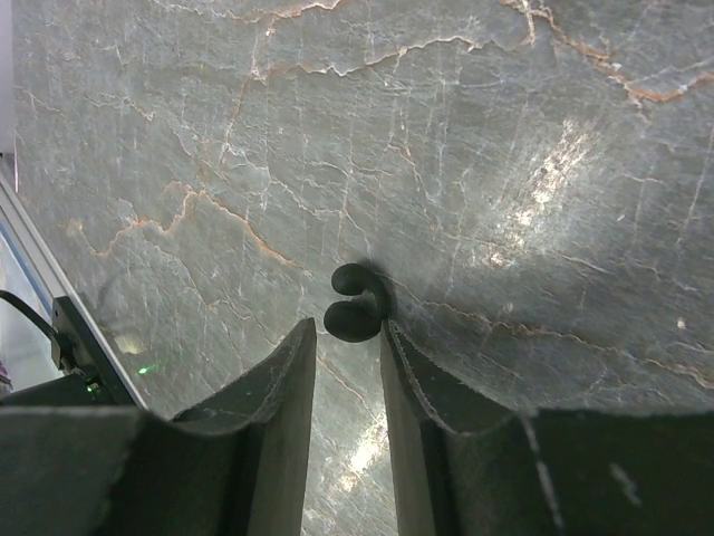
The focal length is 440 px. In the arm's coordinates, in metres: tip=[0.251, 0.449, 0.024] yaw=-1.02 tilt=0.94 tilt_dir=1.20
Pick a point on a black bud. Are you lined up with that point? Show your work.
Black bud: at (357, 305)
Where the gripper would land if lowered straight down: (354, 327)
Error right in the image ≈ -0.004 m
Error up in the image ≈ 0.006 m
Image right, in the arm's axes = (cos(yaw), sin(yaw)) = (cos(-1.02), sin(-1.02)) = (0.523, -0.852)
Image up, in the arm's axes = (-sin(yaw), cos(yaw)) = (0.852, 0.523)
Move = error right × image right + error up × image up = -0.004 × (0.523, -0.852) + 0.006 × (0.852, 0.523) = (0.003, 0.007) m
Target = tip + move = (0.251, 0.449) + (0.003, 0.007) = (0.254, 0.456) m
Distance to move = √(0.003² + 0.007²) = 0.008 m
Lined up (within 0.02 m)? 0.008 < 0.02, so yes
